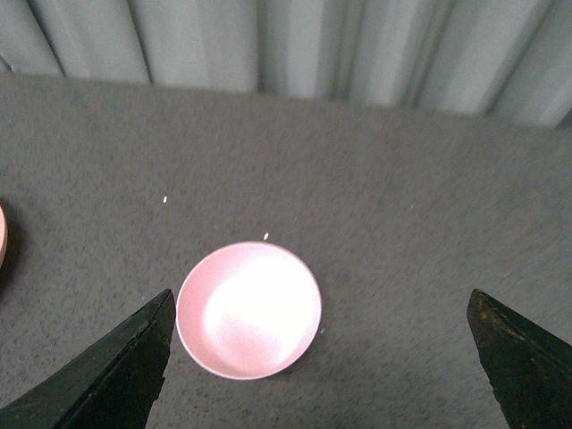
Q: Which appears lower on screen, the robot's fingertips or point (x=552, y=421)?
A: In the frame, point (x=552, y=421) appears lower than the robot's fingertips.
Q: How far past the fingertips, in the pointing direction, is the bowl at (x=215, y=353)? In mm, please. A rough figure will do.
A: I'd say 133 millimeters.
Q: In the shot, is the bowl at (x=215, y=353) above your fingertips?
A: No.
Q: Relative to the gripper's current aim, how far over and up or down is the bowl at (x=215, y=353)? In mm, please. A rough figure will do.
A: Shift it 70 millimeters to the left and 187 millimeters down.
